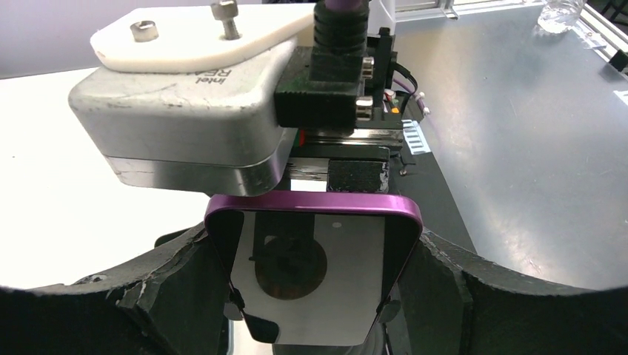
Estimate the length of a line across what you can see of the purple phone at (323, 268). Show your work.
True size ≈ 6.5 cm
Edge pixels: (223, 265), (400, 271)
Size in the image = √((400 - 223)² + (271 - 265)²) = 177 px
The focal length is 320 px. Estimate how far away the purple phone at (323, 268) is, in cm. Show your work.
Depth = focal length × true size / size in the image = 320 × 6.5 / 177 = 11.8 cm
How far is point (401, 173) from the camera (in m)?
0.449
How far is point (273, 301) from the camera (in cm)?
13.2
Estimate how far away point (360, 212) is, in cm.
9.8
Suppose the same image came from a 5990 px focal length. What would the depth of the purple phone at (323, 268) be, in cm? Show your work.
Depth = focal length × true size / size in the image = 5990 × 6.5 / 177 = 220.0 cm
